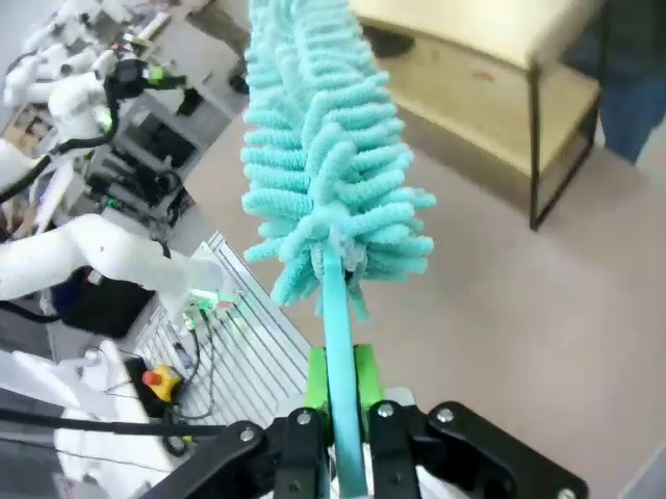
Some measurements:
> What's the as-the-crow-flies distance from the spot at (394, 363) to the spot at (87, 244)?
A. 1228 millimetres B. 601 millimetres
B
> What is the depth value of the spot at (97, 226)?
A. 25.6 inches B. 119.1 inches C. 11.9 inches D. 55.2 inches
A
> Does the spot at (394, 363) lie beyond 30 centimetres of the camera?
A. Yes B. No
A
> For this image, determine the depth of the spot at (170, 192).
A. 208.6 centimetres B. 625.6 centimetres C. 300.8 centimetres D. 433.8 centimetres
A
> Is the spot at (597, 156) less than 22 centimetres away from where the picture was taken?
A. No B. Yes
A
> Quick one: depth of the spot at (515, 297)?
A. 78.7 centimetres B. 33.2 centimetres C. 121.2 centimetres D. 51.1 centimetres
D
